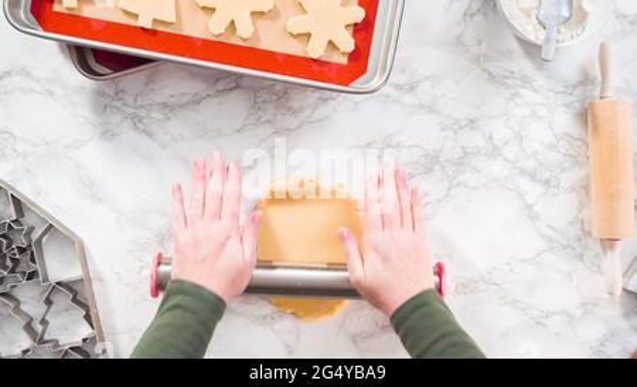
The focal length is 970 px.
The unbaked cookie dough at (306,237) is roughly 0.13 meters across.
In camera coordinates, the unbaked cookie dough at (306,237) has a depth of 1.22 meters.
